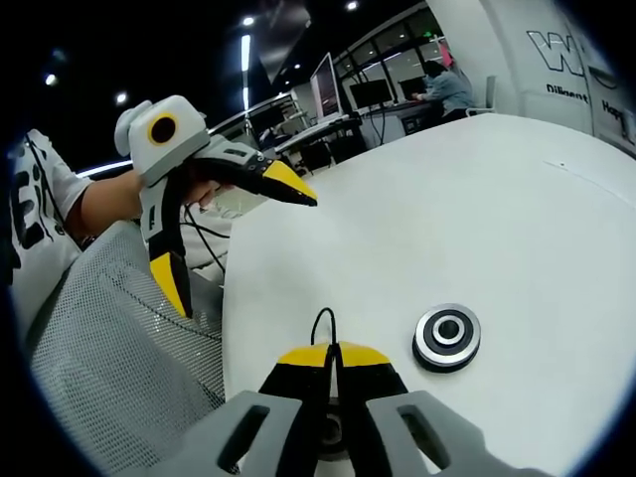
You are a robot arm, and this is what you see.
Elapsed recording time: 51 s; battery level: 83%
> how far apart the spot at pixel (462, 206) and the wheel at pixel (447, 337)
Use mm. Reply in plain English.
Just about 176 mm.
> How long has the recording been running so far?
The recording has been running for 51 seconds.
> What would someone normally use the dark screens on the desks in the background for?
Displaying a computer's output
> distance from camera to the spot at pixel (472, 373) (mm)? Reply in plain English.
85 mm from the camera.
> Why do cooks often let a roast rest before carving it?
Resting helps the meat hold on to its juices when it's cut.
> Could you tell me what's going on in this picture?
A fisheye view from a gripper shows a round metal and black part on a white table, with a person holding another yellow-tipped gripper on the left and someone sitting at a desk in the background.
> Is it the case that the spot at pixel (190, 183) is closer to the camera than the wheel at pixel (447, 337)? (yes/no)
no
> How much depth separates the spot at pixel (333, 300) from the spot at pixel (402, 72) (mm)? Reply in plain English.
My estimate is 2403 mm.
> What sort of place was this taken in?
An office or workspace
